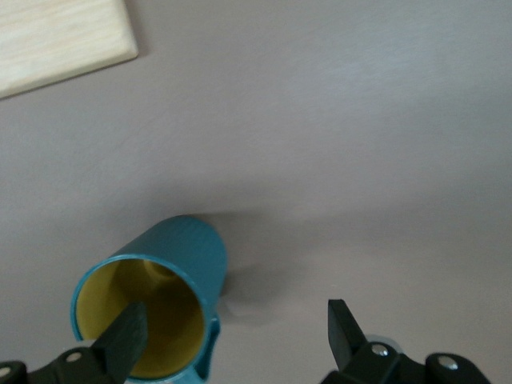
Operator: What sign is the cup's horizontal offset from centre if rightward counts as positive, negative or positive?
A. positive
B. negative
Robot: B. negative
Operator: Suppose the cup gets flicked horizontally so it leaves the picture as soon as possible. Does it go right or left?
A. left
B. right
Robot: A. left
